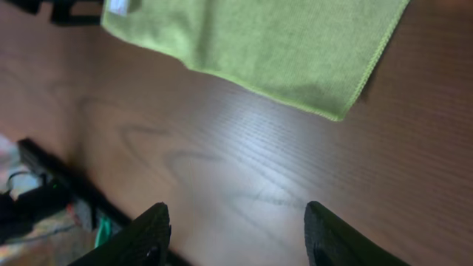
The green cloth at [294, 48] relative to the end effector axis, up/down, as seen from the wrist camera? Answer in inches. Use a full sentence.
In the end effector's frame, the green cloth at [294, 48]'s up/down displacement from the approach line is 2.0 inches up.
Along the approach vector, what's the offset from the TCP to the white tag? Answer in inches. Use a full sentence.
Depth-wise, along the approach, the white tag lies in front of the fingers by 9.3 inches.
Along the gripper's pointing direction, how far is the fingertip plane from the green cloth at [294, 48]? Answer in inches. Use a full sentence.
Along where the gripper points, the separation between its tips and the green cloth at [294, 48] is 5.7 inches.
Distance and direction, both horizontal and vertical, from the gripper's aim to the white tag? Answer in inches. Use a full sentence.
In the plane at right angles to the fingers, the tool must move to align with the white tag by 5.3 inches to the left and 3.3 inches up.
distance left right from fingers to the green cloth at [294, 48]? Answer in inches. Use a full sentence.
Seen from the wrist camera, the green cloth at [294, 48] is offset from the fingertips by 2.0 inches to the right.
